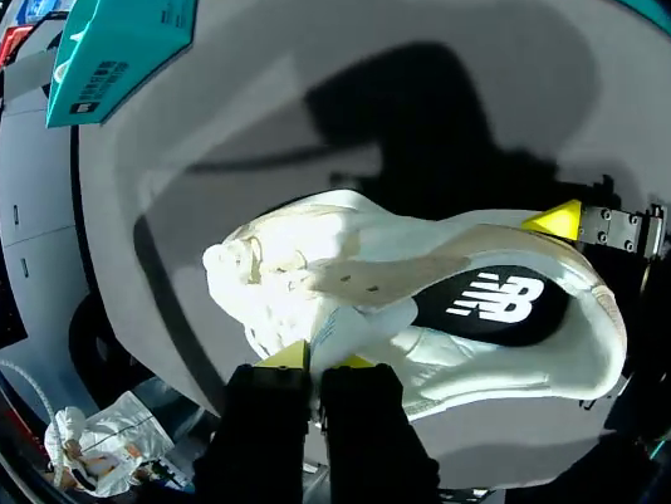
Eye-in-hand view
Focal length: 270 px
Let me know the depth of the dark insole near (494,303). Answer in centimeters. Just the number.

13.5

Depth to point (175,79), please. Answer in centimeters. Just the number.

23.4

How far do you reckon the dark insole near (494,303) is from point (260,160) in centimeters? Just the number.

21.2

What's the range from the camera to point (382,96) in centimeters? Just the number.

16.4

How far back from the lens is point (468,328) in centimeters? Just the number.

14.5

